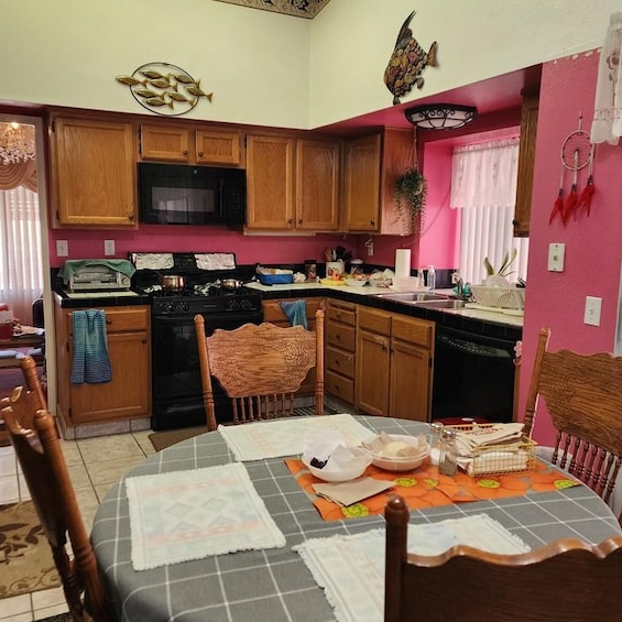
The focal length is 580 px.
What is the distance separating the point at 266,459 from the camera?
1539 millimetres

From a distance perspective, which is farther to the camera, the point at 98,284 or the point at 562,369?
the point at 98,284

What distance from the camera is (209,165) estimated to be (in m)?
4.51

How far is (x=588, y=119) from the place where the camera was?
241cm

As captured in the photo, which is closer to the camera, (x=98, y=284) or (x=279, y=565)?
(x=279, y=565)

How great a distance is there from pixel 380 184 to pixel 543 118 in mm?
1929

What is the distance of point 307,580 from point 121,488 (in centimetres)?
57

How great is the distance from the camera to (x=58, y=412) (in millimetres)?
4285

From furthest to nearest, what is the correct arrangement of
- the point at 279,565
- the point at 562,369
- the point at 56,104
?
the point at 56,104
the point at 562,369
the point at 279,565

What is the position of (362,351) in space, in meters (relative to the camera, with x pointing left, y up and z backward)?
(-0.37, -0.29, -4.15)

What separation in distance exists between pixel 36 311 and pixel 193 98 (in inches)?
119

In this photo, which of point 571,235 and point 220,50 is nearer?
point 571,235

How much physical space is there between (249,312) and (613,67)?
9.03ft

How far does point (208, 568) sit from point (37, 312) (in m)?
5.61

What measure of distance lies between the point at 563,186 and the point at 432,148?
2.12 metres

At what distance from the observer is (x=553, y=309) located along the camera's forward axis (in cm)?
261

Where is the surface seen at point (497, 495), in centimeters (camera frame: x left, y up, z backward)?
(-43, -43, -134)

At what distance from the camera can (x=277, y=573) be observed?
103cm

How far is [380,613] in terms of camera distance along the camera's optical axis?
0.91m

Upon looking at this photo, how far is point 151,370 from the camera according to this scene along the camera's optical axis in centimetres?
405

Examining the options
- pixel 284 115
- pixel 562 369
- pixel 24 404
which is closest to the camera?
pixel 24 404

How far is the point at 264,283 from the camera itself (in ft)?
15.6

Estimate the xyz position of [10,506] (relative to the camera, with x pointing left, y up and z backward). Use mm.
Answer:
(1548, -1009, -2970)
